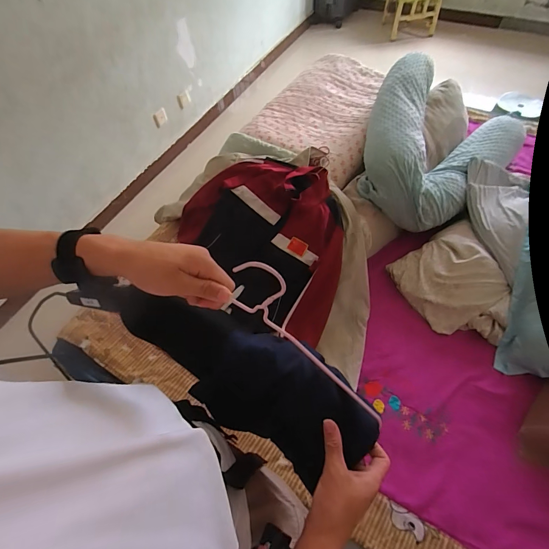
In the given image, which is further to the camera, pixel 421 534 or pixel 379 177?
pixel 379 177

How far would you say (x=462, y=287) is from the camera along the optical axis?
104.3 cm

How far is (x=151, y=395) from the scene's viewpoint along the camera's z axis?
1.396 feet

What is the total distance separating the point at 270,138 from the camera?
1.381 m

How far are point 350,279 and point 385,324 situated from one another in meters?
0.186

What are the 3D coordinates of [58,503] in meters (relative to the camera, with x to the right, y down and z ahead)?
(-0.141, 0.150, 0.212)

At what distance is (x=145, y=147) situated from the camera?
6.663 ft

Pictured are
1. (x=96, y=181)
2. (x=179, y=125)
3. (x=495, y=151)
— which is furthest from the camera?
(x=179, y=125)

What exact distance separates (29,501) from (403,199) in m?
1.116

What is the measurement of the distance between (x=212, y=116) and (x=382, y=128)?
5.534 feet

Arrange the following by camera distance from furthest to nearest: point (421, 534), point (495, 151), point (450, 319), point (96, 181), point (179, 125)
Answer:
1. point (179, 125)
2. point (96, 181)
3. point (495, 151)
4. point (450, 319)
5. point (421, 534)

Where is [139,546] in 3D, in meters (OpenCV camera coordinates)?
(-0.105, 0.212, 0.252)

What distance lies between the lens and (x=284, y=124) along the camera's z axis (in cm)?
144.9

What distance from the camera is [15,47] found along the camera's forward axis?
51.79 inches

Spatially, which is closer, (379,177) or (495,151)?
(379,177)

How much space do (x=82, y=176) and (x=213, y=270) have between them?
180.5 centimetres

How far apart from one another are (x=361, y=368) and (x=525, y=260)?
621 millimetres

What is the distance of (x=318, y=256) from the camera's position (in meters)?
1.075

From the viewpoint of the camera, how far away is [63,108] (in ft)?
5.178

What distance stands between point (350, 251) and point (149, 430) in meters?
0.884

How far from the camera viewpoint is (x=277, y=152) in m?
1.220

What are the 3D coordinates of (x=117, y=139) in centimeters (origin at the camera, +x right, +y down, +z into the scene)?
(-90.1, -77.4, 186.3)

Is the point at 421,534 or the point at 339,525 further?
the point at 421,534
